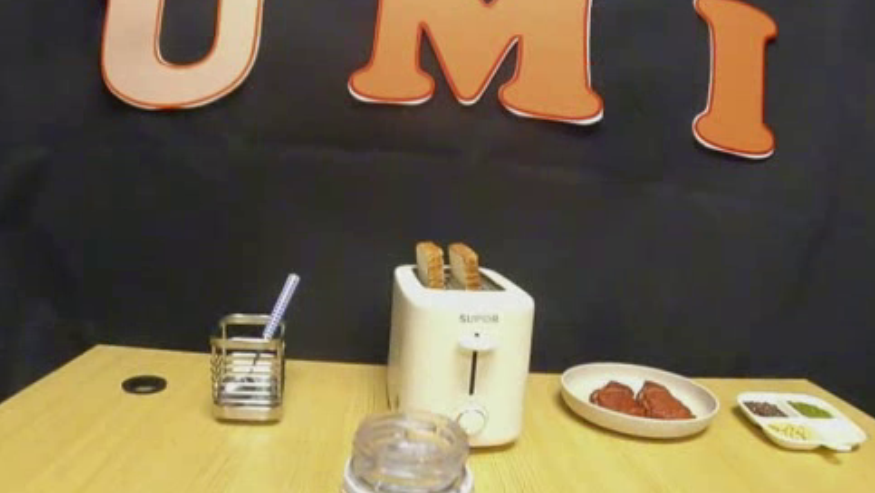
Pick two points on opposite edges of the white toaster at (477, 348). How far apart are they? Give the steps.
True size: about 12.9 cm
Endpoints: (390, 339), (529, 354)
Size in the image = sqrt((529 - 390)^2 + (354 - 339)^2) = 140 px
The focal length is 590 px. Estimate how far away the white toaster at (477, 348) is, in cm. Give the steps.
Distance = focal length * true size / size in the image = 590 * 12.9 / 140 = 54.4 cm
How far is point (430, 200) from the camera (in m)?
0.776
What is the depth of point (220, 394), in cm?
58.9
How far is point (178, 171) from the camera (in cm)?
78.6
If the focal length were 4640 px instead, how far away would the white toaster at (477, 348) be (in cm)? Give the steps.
Distance = focal length * true size / size in the image = 4640 * 12.9 / 140 = 427.5 cm
